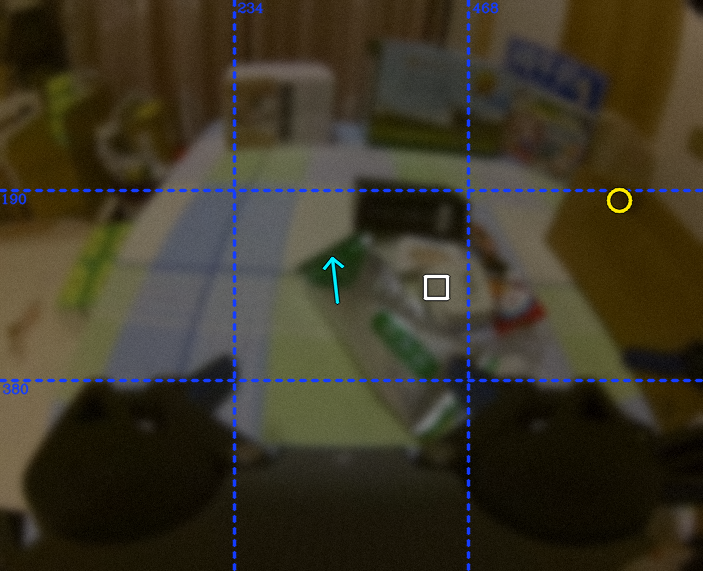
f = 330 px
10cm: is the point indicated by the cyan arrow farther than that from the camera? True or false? True
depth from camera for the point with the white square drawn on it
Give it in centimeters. About 29.3cm
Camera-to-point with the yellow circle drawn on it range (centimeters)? About 37.3cm
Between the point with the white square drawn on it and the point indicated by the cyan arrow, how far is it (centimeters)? About 10.0cm
